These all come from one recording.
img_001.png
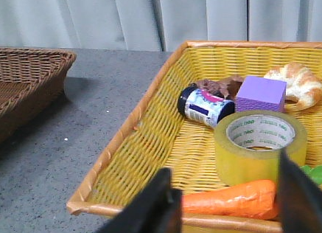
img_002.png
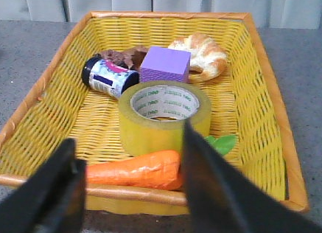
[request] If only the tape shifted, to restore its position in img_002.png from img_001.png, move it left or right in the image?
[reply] left
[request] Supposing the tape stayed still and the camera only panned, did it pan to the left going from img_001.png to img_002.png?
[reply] no
